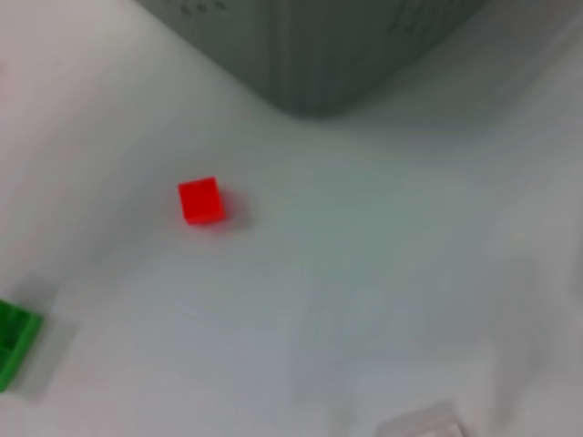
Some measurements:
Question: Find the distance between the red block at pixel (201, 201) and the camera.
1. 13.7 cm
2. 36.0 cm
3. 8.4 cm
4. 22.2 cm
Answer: 4.

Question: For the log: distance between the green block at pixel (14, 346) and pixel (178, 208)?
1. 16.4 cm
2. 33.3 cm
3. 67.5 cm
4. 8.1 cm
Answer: 4.

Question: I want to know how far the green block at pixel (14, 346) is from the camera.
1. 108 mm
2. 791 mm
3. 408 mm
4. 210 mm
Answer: 4.

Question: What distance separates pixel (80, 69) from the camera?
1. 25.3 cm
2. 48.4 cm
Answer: 1.

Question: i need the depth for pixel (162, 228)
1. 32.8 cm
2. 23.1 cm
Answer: 2.

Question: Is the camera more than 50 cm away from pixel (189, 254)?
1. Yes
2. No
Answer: 2.

